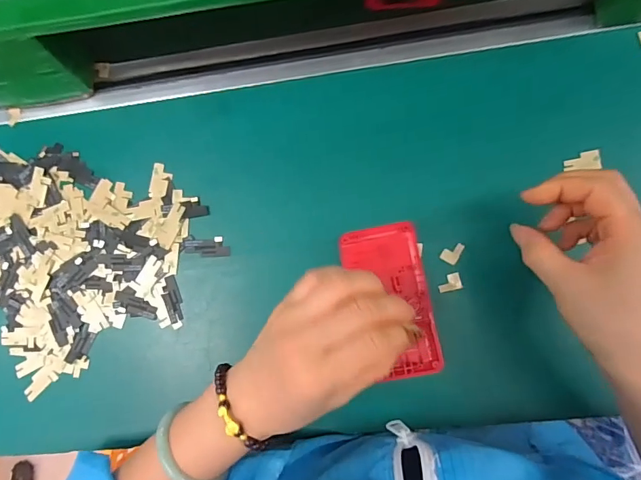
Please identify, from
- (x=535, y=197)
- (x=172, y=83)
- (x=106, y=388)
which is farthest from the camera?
(x=172, y=83)

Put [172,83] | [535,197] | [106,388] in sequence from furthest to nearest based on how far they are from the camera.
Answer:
[172,83], [106,388], [535,197]

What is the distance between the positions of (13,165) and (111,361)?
200mm

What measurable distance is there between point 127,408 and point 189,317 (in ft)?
0.314

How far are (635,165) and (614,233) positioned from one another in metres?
0.664

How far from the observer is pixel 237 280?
1.248 feet

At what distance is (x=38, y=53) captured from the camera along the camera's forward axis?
31.6 centimetres

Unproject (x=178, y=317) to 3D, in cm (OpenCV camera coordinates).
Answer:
(-12.4, 6.8, 36.2)

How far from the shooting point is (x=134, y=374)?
0.356 m

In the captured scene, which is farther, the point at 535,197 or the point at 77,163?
the point at 77,163

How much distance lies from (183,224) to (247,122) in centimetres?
13.3

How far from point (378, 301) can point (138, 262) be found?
224 millimetres

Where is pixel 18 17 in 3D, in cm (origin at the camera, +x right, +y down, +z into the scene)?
(-20.3, -14.8, 28.5)

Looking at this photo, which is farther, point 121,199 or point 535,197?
point 121,199

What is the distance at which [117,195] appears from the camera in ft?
1.229

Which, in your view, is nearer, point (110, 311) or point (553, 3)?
point (110, 311)

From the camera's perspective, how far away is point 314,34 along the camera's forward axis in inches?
16.29

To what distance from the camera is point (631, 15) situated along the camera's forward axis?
381 millimetres

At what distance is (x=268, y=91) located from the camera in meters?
0.441

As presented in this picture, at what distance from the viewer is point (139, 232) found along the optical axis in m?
0.369

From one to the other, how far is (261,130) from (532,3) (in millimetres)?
256

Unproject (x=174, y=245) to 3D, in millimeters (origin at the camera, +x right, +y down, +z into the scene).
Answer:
(-128, 5, 368)

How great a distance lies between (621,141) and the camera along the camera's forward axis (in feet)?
2.721
